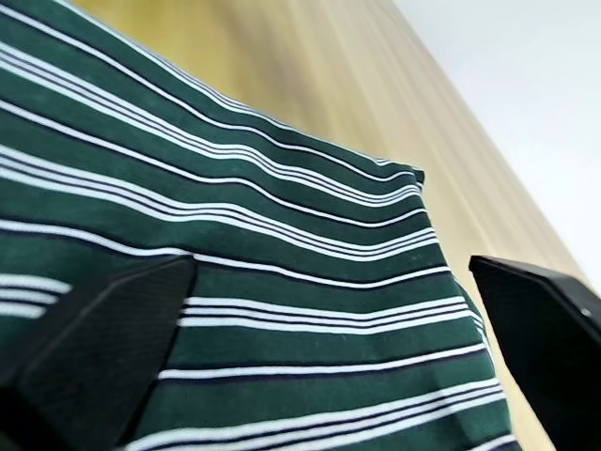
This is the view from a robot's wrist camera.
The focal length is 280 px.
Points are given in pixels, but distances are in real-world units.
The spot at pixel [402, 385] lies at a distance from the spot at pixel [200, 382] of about 8.3 cm.
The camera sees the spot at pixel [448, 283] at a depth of 15.8 cm.
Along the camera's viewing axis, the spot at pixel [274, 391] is 9.8 cm out.
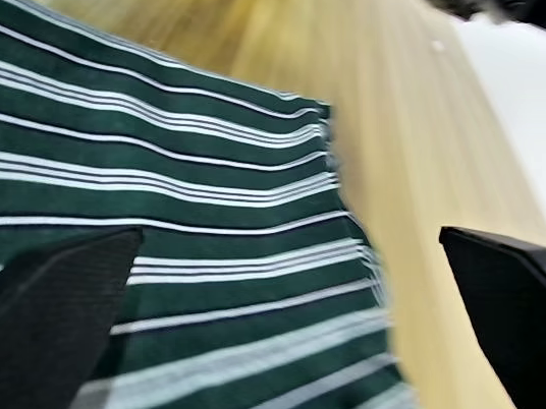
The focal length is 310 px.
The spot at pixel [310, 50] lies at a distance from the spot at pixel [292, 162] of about 16.3 cm.
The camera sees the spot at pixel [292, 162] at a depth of 21.4 cm.
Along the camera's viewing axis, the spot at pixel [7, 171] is 11.0 cm out.
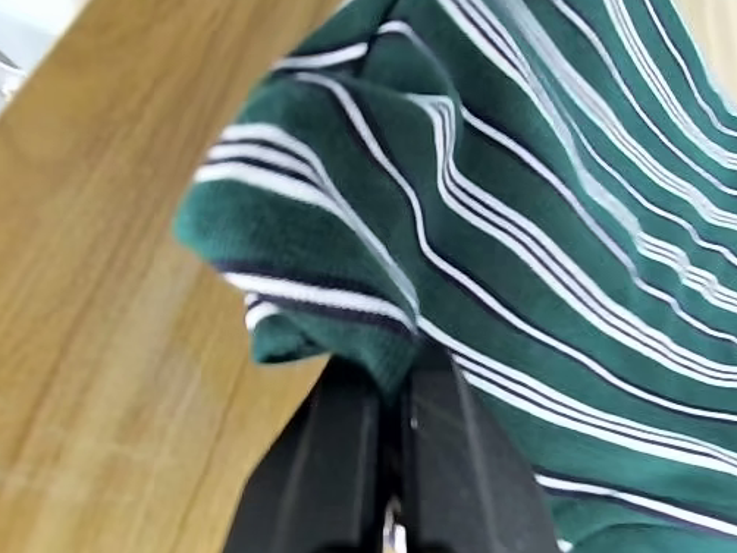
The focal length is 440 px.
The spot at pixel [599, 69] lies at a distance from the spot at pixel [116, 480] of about 20.7 cm.
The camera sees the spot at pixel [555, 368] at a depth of 13.3 cm.
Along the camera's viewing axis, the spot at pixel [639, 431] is 14.5 cm out.
